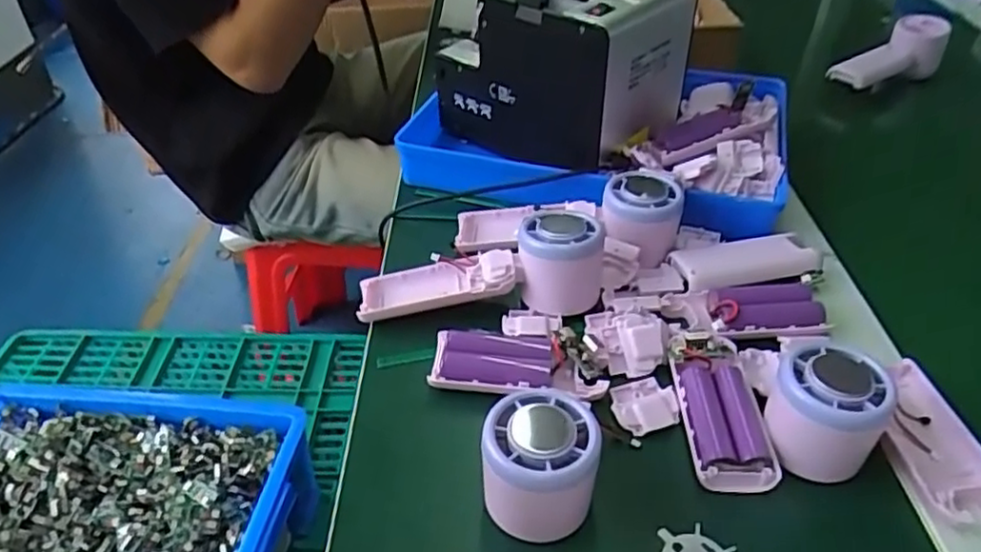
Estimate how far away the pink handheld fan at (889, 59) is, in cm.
74.4
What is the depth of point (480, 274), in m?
0.44
